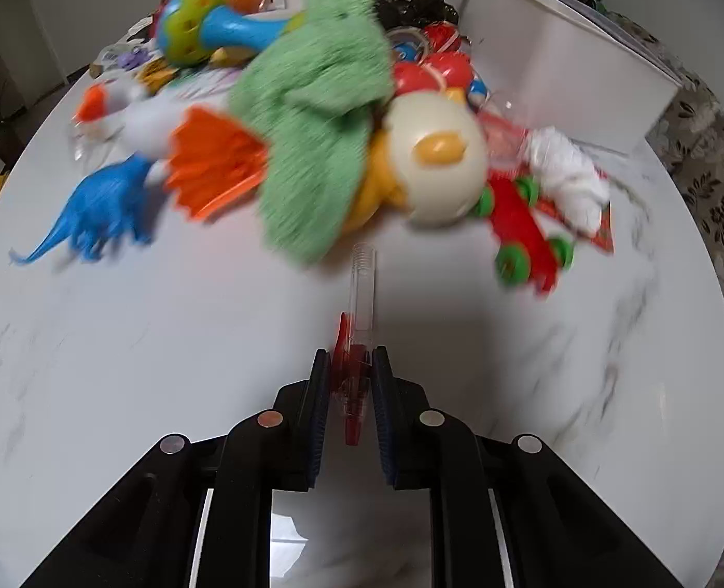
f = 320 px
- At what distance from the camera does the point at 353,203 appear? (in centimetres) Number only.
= 11.9
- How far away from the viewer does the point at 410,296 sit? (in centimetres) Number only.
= 14.3
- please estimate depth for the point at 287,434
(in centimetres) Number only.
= 7.6
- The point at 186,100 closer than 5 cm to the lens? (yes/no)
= no
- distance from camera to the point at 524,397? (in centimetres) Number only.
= 12.6
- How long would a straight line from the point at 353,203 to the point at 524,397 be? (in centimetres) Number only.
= 11.2
